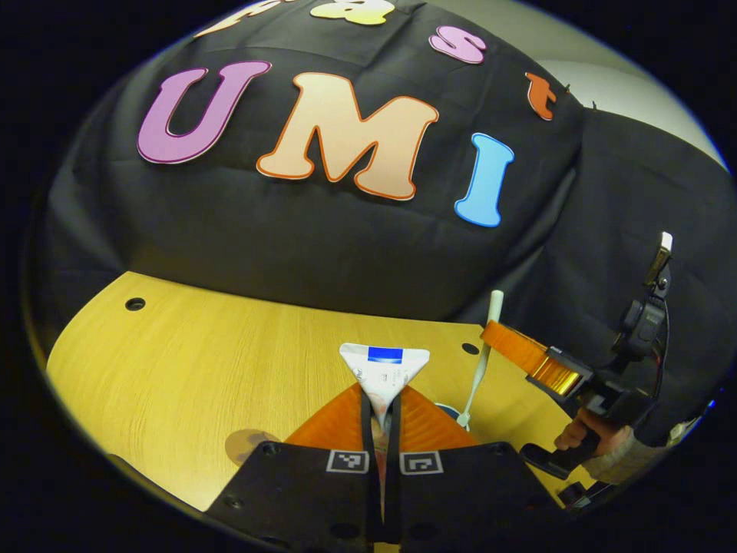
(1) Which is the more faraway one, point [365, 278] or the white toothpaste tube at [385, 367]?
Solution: point [365, 278]
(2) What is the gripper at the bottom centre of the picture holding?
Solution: A white tube with a blue patch
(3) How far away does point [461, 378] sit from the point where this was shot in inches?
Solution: 18 in
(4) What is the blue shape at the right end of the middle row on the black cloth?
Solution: The letter I
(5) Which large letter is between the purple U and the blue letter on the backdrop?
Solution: The letter M
